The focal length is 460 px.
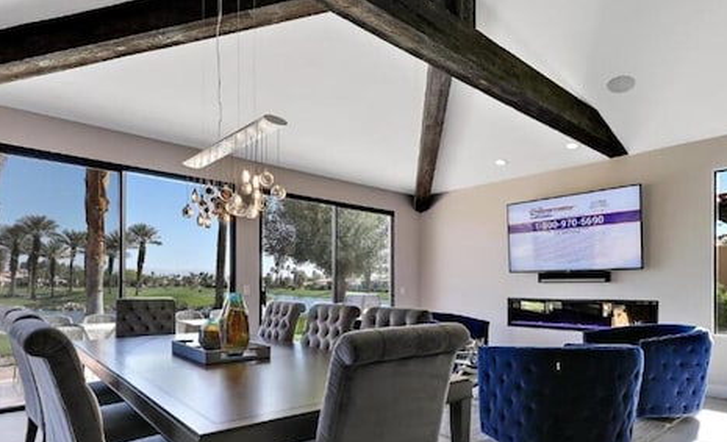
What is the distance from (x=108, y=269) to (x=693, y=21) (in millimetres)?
5759

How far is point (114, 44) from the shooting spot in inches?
127

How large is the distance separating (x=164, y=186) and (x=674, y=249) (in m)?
5.77

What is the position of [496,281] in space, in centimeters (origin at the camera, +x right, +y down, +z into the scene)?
(197, 91, 677)

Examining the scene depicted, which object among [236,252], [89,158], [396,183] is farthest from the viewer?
[396,183]

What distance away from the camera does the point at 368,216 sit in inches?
296

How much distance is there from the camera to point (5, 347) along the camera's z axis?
14.3ft

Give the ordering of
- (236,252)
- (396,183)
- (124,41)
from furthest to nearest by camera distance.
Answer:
(396,183)
(236,252)
(124,41)

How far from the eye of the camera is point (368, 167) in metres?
6.64

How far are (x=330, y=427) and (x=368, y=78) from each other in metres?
3.87

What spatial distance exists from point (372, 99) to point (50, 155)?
3217mm

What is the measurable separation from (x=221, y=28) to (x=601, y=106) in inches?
152

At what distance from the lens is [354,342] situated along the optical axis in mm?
1356

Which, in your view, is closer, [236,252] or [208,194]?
[208,194]

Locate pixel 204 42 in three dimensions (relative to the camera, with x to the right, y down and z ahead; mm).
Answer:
(-1249, -1391, 3787)

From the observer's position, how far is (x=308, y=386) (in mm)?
1941

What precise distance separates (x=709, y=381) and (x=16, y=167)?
23.6ft

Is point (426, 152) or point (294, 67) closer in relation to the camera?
point (294, 67)

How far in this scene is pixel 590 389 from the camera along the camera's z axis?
2881 mm

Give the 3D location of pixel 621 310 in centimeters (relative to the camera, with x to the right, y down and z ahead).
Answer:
(311, 108, 546)

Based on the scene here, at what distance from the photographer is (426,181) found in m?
7.28

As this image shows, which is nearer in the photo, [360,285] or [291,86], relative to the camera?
[291,86]

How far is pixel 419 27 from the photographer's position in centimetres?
294
